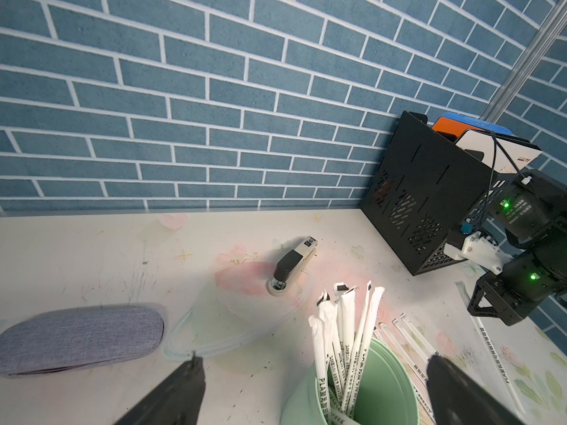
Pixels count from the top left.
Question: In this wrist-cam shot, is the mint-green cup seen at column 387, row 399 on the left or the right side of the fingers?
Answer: Right.

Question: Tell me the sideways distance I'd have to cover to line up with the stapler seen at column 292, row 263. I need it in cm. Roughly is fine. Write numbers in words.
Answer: Left: four centimetres.

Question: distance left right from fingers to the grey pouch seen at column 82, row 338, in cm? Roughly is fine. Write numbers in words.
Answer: Left: twenty-eight centimetres.

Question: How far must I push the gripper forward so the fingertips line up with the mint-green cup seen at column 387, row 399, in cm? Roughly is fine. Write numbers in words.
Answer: Eight centimetres.

